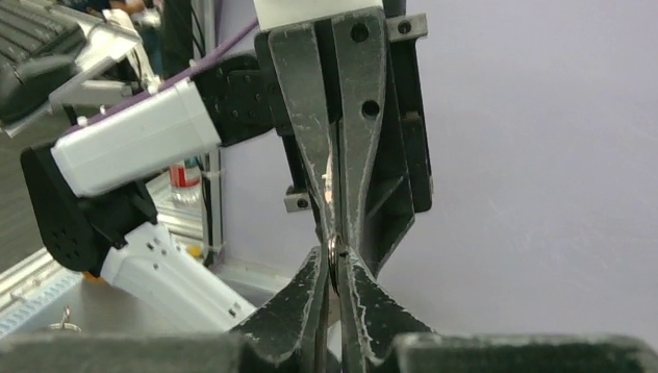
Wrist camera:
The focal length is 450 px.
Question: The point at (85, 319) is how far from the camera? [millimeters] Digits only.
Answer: 656

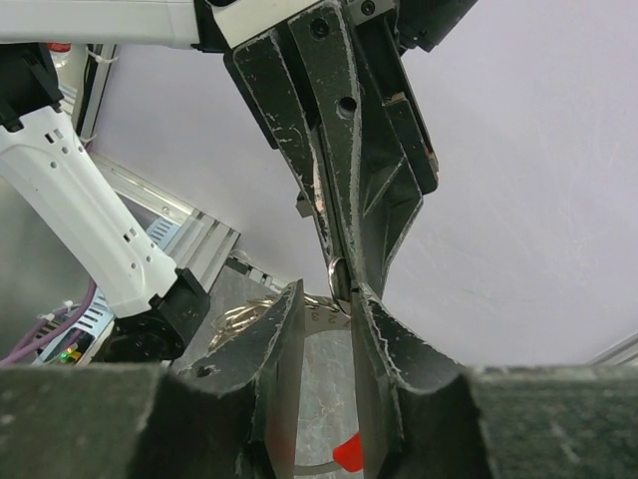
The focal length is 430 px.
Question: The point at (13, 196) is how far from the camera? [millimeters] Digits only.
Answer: 594

